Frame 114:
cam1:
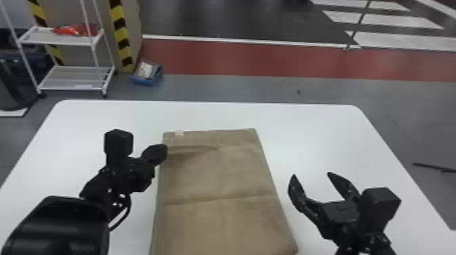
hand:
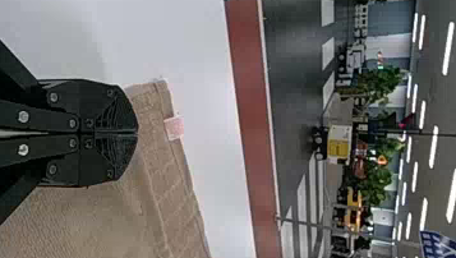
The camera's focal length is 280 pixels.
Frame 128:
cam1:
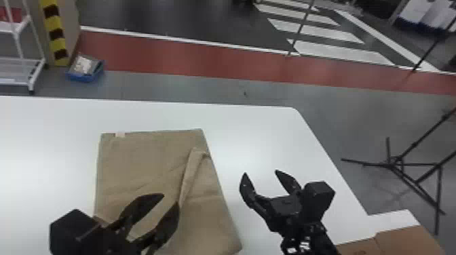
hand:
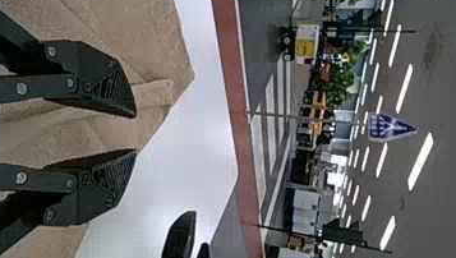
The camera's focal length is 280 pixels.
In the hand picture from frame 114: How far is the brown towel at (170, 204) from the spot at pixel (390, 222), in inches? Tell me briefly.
Looks like 501.2 inches.
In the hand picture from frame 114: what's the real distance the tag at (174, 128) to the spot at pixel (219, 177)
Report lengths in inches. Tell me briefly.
Just about 5.6 inches.
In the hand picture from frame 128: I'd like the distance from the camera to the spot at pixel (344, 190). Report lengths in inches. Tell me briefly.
Maybe 368.2 inches.
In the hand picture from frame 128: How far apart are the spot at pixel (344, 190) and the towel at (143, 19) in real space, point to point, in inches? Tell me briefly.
Approximately 397.1 inches.
